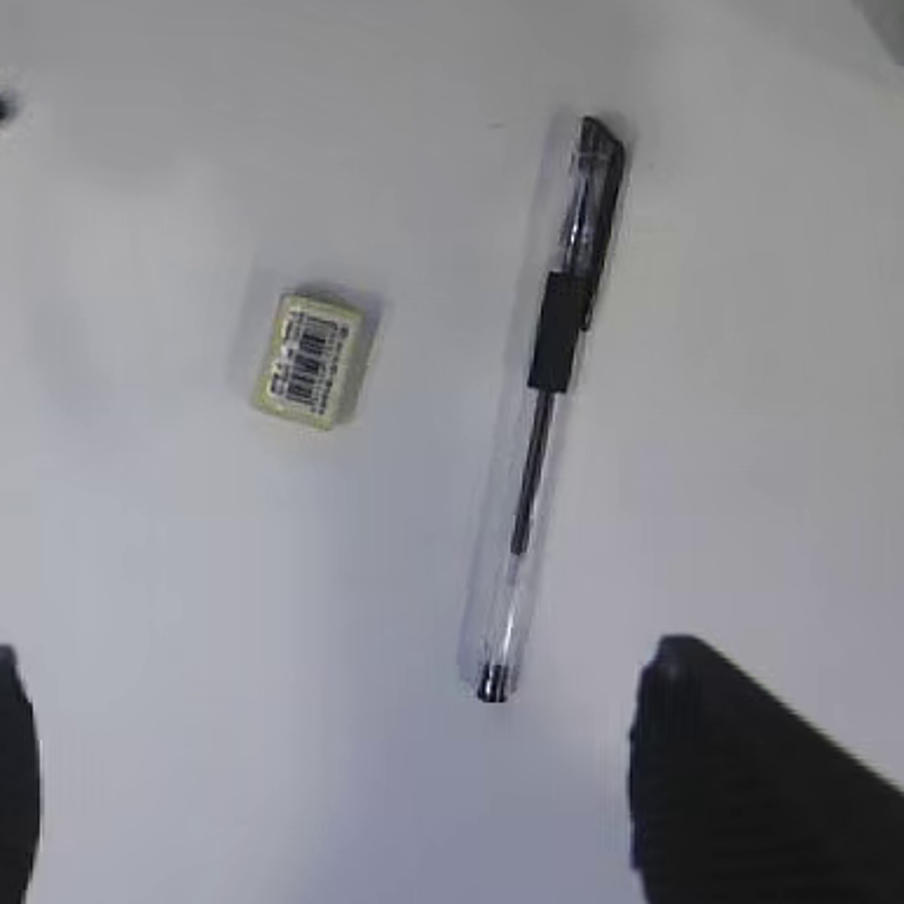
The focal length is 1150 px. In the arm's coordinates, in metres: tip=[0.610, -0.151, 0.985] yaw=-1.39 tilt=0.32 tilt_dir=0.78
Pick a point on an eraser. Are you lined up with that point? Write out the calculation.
Eraser: at (317, 359)
Going straight down, the gripper lands at: (442, 412)
Error right in the picture ≈ -0.032 m
Error up in the picture ≈ 0.015 m
Picture right, in the arm's axes = (cos(yaw), sin(yaw)) = (cos(-1.39), sin(-1.39)) = (0.180, -0.984)
Picture up, in the arm's axes = (-sin(yaw), cos(yaw)) = (0.984, 0.180)
Move = error right * picture right + error up * picture up = -0.032 * (0.180, -0.984) + 0.015 * (0.984, 0.180) = (0.009, 0.034) m
New position = tip + move = (0.610, -0.151) + (0.009, 0.034) = (0.619, -0.117) m
Length of the move = sqrt(0.009^2 + 0.034^2) = 0.035 m
Lined up (within 0.02 m)? 0.035 >= 0.02, so no
